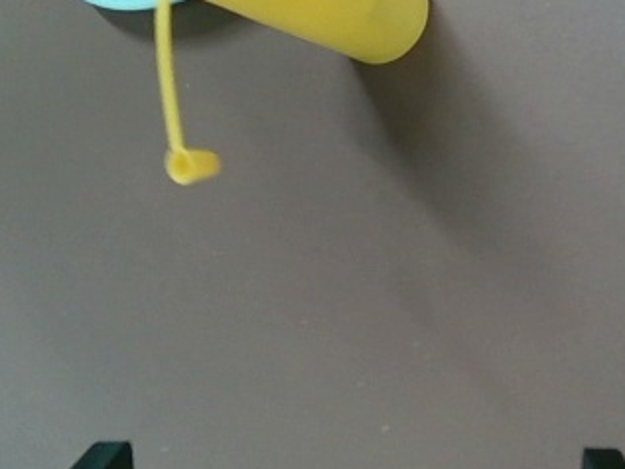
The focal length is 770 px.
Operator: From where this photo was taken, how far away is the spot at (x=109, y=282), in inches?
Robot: The depth is 16.7 in.
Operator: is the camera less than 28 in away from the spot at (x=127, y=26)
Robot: yep
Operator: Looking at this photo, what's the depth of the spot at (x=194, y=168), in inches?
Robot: Roughly 8.7 in from the viewpoint.
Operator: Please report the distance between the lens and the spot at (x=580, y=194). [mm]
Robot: Somewhere near 291 mm.
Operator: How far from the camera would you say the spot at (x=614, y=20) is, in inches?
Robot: It's about 11.1 in away.
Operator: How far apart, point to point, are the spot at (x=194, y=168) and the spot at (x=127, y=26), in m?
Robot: Around 0.227 m.
